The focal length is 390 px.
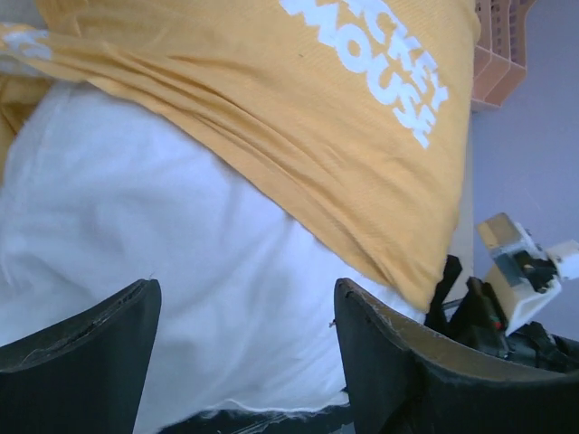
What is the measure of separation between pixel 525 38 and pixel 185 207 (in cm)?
84.3

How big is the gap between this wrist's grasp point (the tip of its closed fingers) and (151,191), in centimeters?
7.0

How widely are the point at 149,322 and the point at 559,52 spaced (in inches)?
34.42

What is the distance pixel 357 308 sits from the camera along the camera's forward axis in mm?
113

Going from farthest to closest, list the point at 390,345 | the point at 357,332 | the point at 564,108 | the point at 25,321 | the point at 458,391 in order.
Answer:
the point at 564,108 > the point at 25,321 > the point at 357,332 > the point at 390,345 > the point at 458,391

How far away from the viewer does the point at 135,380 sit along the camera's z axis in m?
0.115

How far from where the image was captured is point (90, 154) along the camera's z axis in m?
0.176

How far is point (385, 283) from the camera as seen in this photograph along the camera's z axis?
0.832 feet

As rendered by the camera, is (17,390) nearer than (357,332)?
Yes

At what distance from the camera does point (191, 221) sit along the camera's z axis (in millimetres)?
187

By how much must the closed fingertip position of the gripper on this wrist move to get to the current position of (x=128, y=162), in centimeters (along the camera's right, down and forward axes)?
(-5.9, -5.2, 3.1)

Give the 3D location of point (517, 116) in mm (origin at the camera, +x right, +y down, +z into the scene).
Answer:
(444, -197, 781)

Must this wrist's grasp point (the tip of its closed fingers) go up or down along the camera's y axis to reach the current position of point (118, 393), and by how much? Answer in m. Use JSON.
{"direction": "down", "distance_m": 0.022}

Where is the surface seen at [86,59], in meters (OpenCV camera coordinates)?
(-0.097, -0.075, 0.178)

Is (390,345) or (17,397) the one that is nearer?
(17,397)

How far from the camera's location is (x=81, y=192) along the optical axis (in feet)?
0.569

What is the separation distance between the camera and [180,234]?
186 mm

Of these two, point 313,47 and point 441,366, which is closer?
point 441,366

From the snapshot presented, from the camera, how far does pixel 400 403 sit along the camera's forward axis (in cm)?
7.9

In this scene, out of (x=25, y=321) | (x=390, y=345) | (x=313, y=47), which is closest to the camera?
(x=390, y=345)

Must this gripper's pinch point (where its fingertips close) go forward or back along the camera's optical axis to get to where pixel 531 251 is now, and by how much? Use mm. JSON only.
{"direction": "forward", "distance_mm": 115}

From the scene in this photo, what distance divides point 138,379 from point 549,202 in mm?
820

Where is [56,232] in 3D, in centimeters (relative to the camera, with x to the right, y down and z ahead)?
(-10.9, 0.7, 17.4)

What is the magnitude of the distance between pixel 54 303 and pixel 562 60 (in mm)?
881

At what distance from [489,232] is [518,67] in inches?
24.51

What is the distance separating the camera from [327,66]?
21.6cm

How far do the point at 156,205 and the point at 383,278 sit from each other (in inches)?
5.82
